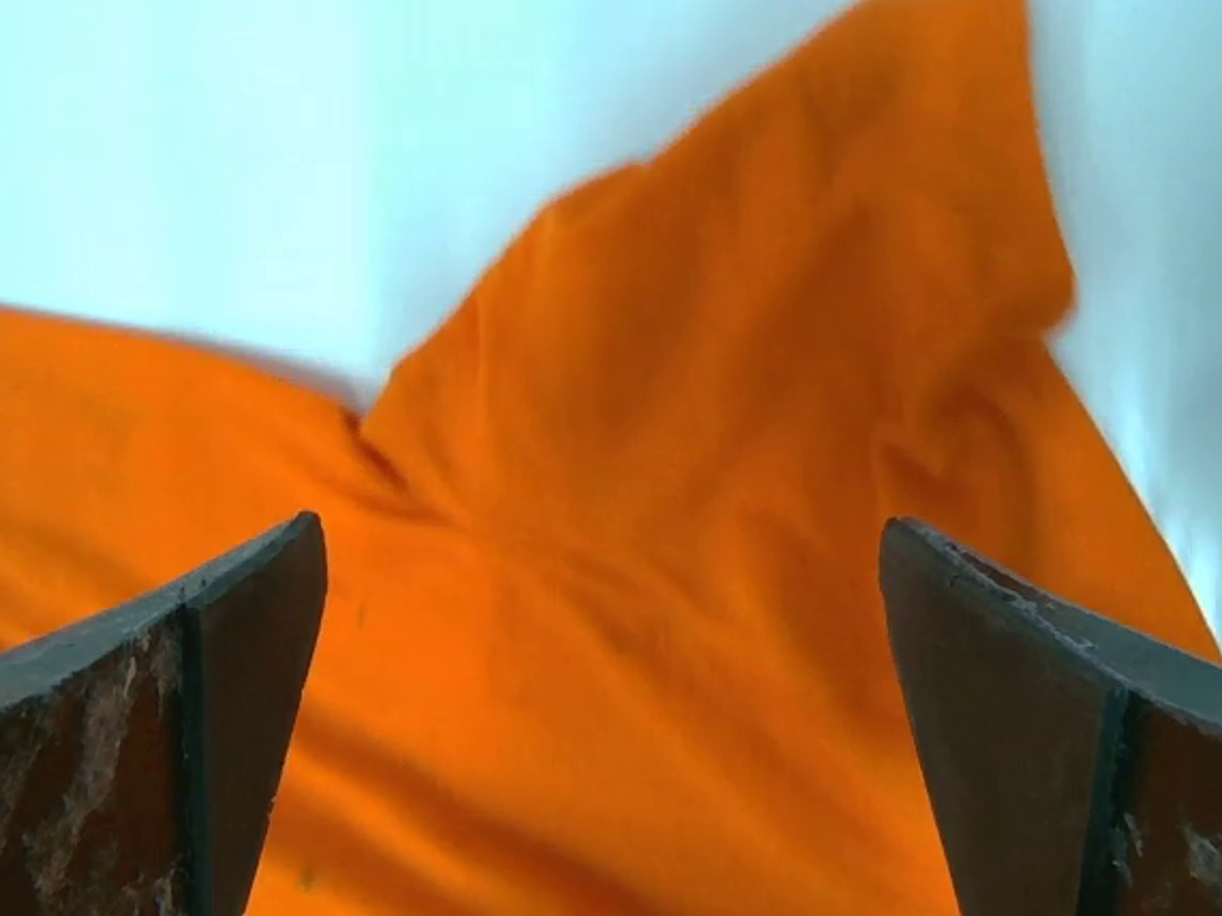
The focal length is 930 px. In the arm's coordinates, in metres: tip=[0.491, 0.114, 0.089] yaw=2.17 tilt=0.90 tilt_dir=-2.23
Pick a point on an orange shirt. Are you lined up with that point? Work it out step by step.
Orange shirt: at (735, 371)
Where the gripper would land if lowered straight down: (708, 493)
Error right in the picture ~ 0.006 m
Error up in the picture ~ 0.027 m
Picture right, in the arm's axes = (cos(yaw), sin(yaw)) = (cos(2.17), sin(2.17)) = (-0.564, 0.826)
Picture up, in the arm's axes = (-sin(yaw), cos(yaw)) = (-0.826, -0.564)
Move = error right * picture right + error up * picture up = 0.006 * (-0.564, 0.826) + 0.027 * (-0.826, -0.564) = (-0.026, -0.010) m
New position = tip + move = (0.491, 0.114) + (-0.026, -0.010) = (0.465, 0.104) m
Length of the move = sqrt((-0.026)**2 + (-0.010)**2) = 0.028 m
Lined up (within 0.02 m)? 0.028 >= 0.02, so no
